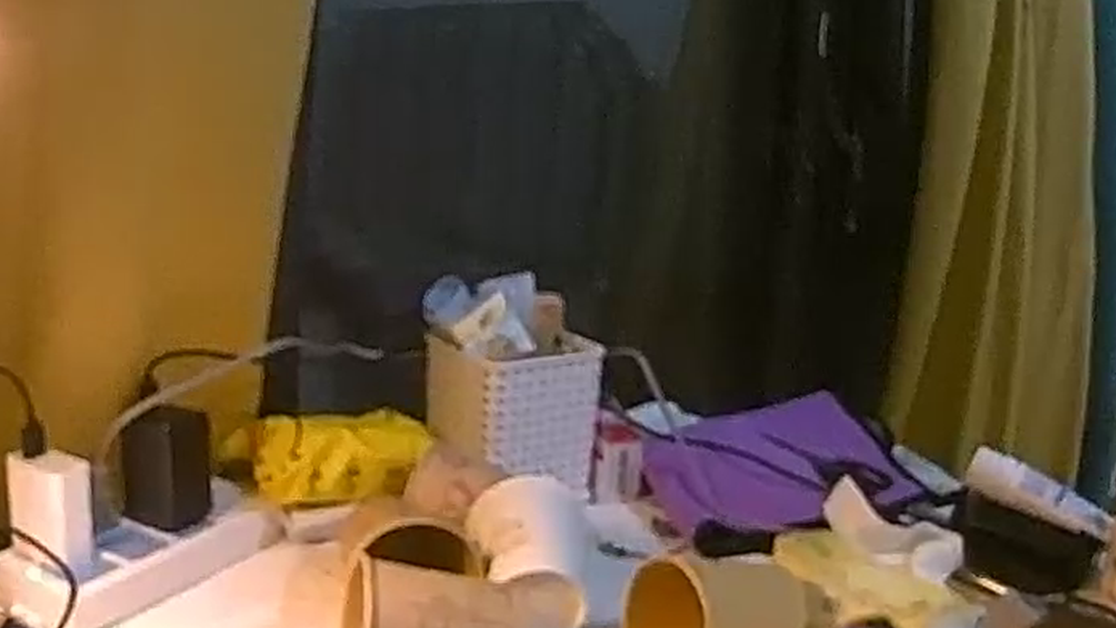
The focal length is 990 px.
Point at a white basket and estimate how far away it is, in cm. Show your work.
Location: (524, 410)
Edges: (428, 398), (597, 417)
Apparent span = √((597 - 428)² + (417 - 398)²) = 170 px
True span ≈ 12.0 cm
Depth = focal length × true span / apparent span = 990 × 12.0 / 170 = 69.9 cm
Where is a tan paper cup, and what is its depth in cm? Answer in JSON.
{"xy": [702, 620], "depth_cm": 46.8}
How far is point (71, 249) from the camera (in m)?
0.520
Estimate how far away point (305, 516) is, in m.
0.615
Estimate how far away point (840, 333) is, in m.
1.241
